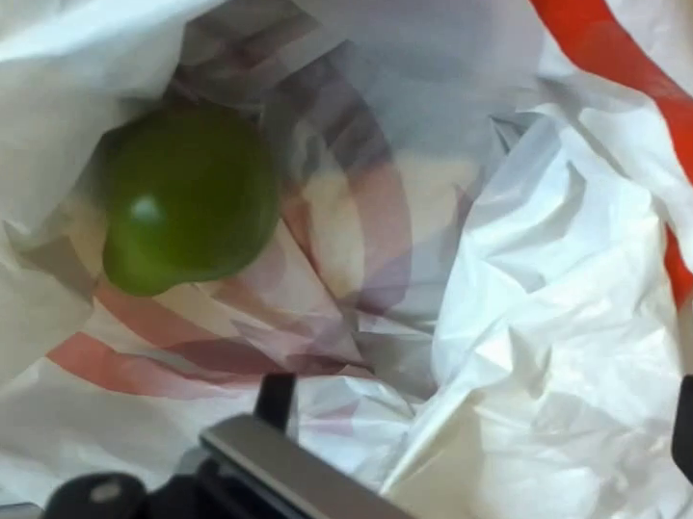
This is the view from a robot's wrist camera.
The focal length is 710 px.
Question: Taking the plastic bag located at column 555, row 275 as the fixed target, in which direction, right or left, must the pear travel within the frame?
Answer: Right

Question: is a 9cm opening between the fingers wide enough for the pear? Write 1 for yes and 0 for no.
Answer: 1

